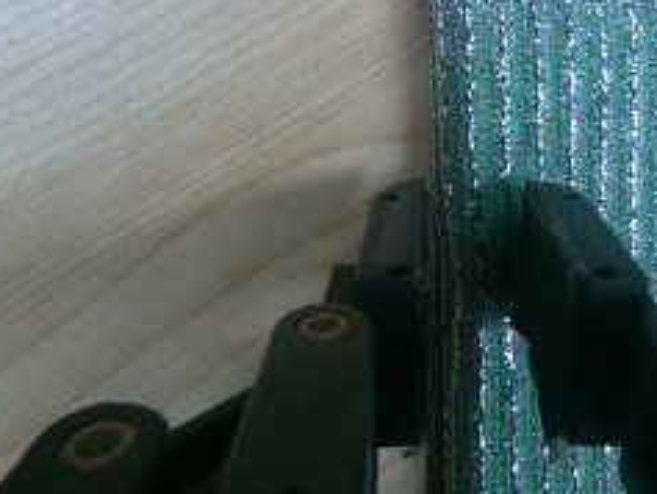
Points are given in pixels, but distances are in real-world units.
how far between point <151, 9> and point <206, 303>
0.053 m
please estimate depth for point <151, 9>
0.107 m
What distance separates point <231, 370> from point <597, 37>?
0.088 m
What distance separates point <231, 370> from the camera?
0.117 m
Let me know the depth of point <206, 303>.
0.115 m
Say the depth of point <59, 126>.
0.109 m
